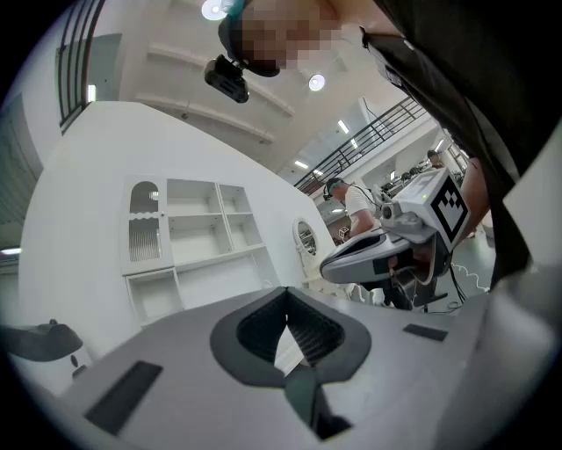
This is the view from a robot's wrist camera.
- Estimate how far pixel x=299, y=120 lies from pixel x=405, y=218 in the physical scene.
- 19.9 ft
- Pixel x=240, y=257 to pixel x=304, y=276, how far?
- 3.0 ft
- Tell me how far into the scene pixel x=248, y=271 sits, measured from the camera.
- 3.9 ft
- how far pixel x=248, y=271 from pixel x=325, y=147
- 20.0 ft
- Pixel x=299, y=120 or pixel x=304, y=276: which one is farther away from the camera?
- pixel x=299, y=120
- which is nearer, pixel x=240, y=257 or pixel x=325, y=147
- pixel x=240, y=257
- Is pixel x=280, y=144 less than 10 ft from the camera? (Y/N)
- N
